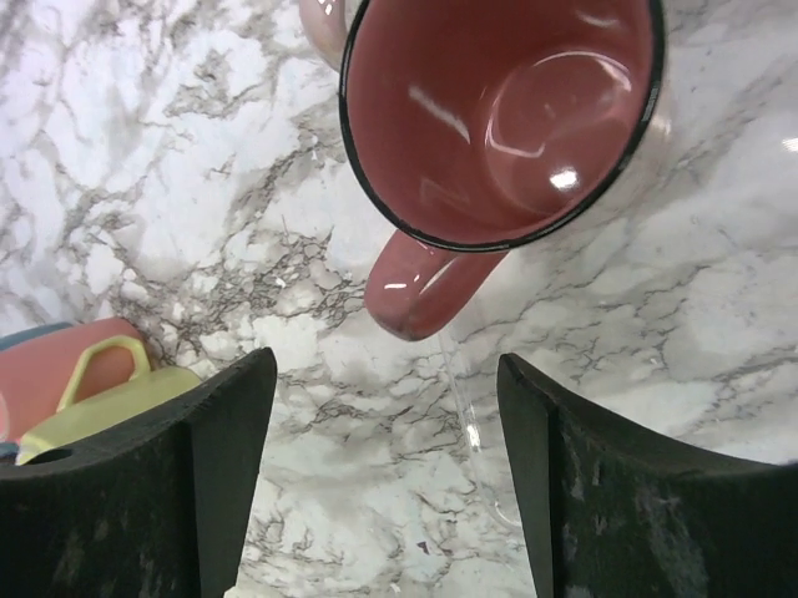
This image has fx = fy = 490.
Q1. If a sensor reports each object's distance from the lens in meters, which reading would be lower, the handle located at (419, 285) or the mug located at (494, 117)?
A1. The handle

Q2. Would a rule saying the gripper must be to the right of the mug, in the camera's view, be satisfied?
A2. No

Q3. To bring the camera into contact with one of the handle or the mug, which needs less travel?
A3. The handle

